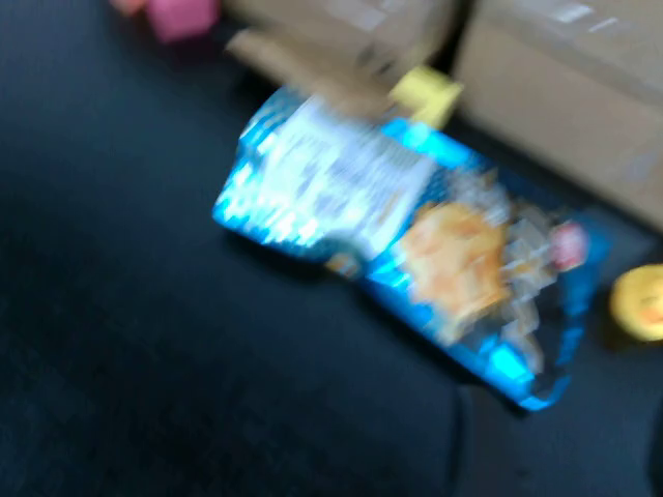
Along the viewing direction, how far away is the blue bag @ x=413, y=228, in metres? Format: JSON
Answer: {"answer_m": 0.364}
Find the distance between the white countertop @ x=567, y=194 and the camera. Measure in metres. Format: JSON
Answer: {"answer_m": null}
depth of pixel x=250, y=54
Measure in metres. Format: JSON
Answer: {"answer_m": 0.436}
